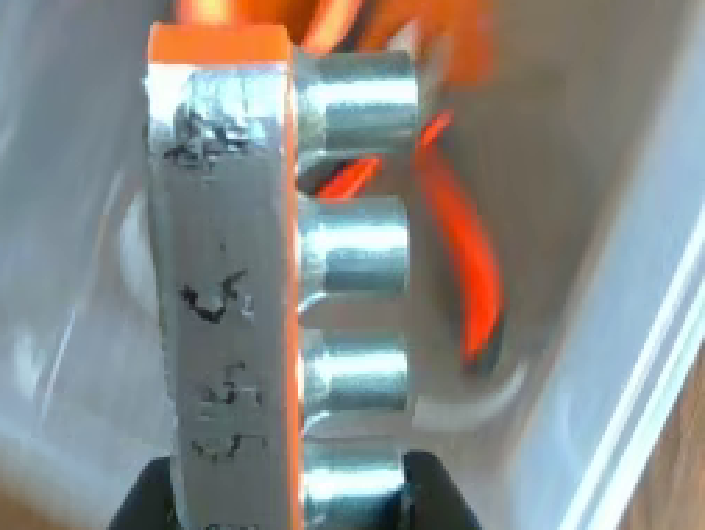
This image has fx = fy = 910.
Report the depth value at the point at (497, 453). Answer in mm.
roughly 304 millimeters

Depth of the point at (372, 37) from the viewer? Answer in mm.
roughly 277 millimeters

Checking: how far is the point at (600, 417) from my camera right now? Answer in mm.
roughly 296 millimeters

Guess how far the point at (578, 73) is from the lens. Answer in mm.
roughly 282 millimeters

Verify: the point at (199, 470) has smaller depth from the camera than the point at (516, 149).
yes

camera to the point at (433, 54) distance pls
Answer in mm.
roughly 284 millimeters

